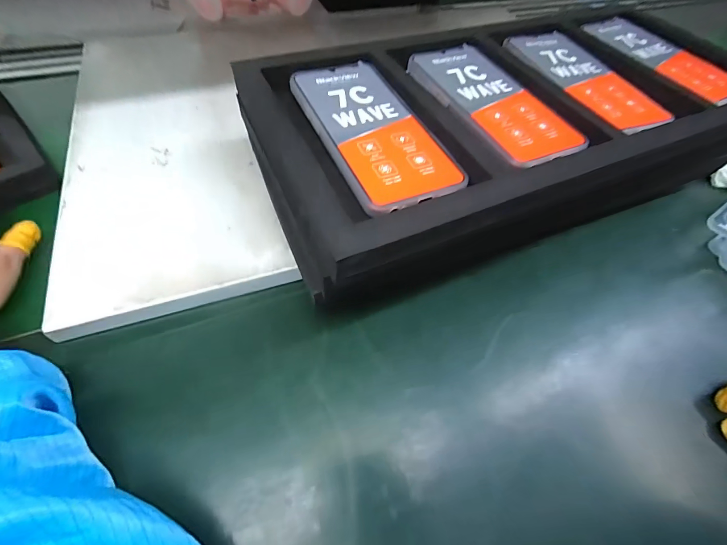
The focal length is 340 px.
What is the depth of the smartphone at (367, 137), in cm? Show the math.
Edge pixels: (335, 66), (421, 201)
Physical size across the view ≈ 12.2 cm
Apparent size = √((421 − 335)² + (201 − 66)²) = 160 px
Distance = focal length × physical size / apparent size = 340 × 12.2 / 160 = 25.9 cm
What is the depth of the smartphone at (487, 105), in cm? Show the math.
Edge pixels: (426, 52), (557, 157)
Physical size across the view ≈ 14.3 cm
Apparent size = √((557 − 426)² + (157 − 52)²) = 168 px
Distance = focal length × physical size / apparent size = 340 × 14.3 / 168 = 28.9 cm
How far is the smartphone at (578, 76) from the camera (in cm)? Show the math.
Edge pixels: (525, 35), (652, 127)
Physical size across the view ≈ 14.6 cm
Apparent size = √((652 − 525)² + (127 − 35)²) = 157 px
Distance = focal length × physical size / apparent size = 340 × 14.6 / 157 = 31.6 cm
